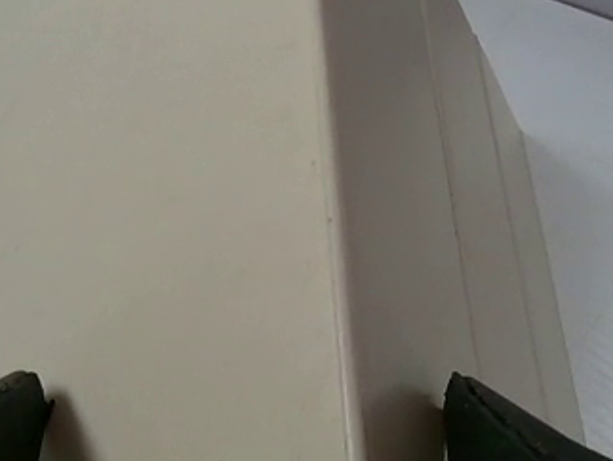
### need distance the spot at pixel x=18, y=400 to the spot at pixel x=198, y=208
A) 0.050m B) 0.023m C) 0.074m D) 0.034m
A) 0.050m

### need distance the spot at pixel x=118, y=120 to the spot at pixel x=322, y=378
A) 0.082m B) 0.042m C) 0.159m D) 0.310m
A) 0.082m

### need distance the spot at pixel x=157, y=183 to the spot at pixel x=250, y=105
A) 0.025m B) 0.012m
A) 0.025m

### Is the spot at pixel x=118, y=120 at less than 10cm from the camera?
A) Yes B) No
B) No

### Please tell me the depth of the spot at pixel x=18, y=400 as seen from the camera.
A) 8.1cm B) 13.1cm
B) 13.1cm

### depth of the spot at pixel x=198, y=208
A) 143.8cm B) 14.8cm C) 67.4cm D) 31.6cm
B) 14.8cm

